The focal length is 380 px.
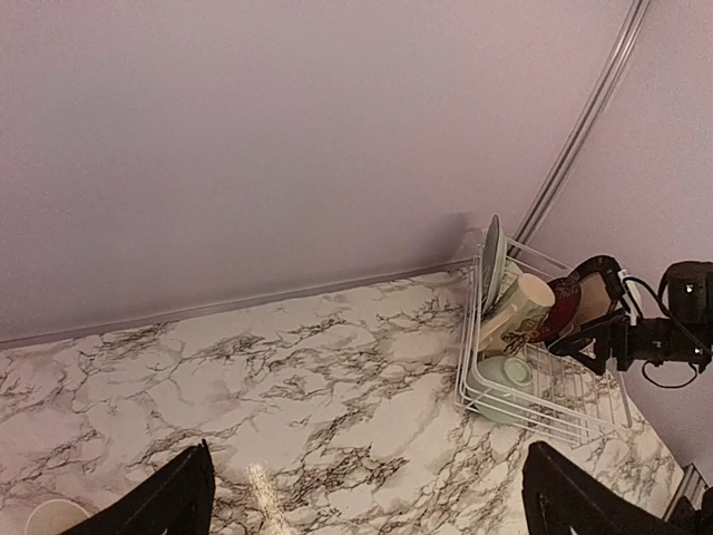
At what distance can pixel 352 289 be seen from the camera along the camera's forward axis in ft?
2.26

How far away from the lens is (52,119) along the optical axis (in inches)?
11.01

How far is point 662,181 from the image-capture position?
0.60 meters

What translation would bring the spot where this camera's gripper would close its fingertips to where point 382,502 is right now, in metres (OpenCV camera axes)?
(0.023, 0.233, 0.322)

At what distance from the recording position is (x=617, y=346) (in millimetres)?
399

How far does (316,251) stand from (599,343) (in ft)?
1.47

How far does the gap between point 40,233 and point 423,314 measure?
0.63 metres

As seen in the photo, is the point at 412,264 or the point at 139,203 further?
the point at 412,264

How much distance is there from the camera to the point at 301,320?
0.60 metres

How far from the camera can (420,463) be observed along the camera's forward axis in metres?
0.47

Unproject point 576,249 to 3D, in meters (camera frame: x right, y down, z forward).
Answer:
(0.516, -0.062, 0.812)

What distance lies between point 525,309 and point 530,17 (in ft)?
1.55

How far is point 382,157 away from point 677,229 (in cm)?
62.6

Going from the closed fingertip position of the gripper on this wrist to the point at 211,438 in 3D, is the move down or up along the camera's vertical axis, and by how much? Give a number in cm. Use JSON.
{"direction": "down", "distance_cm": 15.2}

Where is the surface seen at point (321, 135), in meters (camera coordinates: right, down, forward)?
(-0.056, -0.184, 0.472)

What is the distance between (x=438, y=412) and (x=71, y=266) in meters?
0.57

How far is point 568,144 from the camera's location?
2.466 feet

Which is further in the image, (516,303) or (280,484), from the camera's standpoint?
(516,303)

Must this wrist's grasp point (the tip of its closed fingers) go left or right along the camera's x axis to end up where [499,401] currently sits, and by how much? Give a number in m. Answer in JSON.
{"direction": "right", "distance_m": 0.200}

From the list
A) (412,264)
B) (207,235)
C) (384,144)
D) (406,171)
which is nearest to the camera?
(207,235)

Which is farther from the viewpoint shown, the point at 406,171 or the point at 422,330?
the point at 422,330

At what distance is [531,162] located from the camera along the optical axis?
29.19 inches

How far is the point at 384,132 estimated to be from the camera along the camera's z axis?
515 millimetres

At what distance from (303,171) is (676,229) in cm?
73.7

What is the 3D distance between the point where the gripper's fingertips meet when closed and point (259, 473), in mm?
385

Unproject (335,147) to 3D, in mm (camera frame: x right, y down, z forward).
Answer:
(-38, -174, 496)

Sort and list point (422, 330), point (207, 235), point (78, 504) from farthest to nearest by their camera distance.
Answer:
point (422, 330) > point (207, 235) > point (78, 504)
